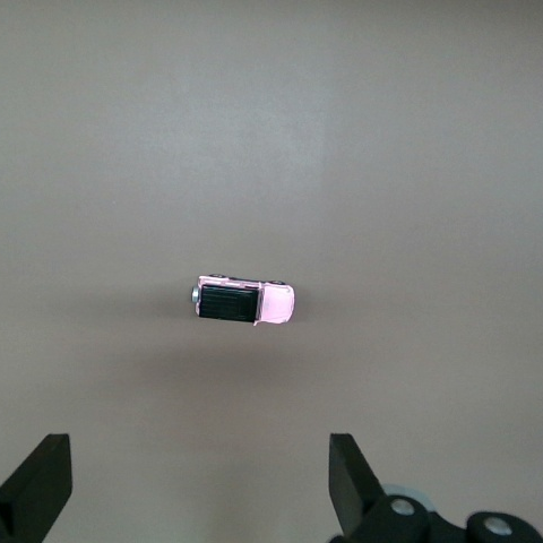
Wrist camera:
[request] left or right to line up w/ the toy near x=244, y=303?
[reply] right
[request] How deep is the toy near x=244, y=303 relative to the fingertips, in the gripper's pointing direction, in metres? Just the number.
[reply] 0.378
